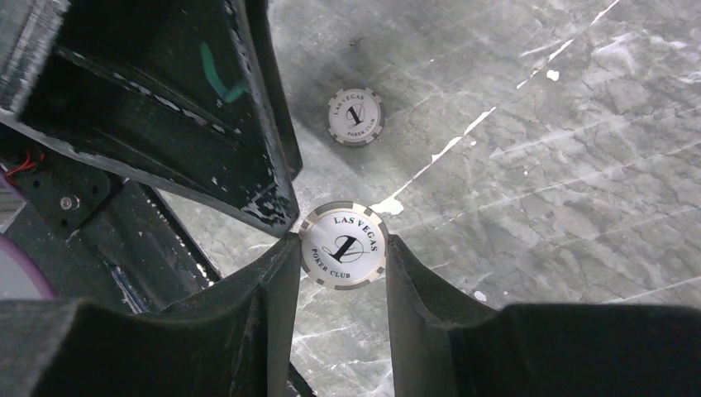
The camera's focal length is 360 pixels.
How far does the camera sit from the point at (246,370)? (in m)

0.071 m.

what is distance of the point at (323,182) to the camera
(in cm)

24.6 cm.

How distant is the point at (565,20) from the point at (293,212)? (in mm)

204 mm.

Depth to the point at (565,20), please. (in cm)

21.2 cm.

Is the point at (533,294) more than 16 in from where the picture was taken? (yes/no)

No.

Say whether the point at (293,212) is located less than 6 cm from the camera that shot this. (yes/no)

No.

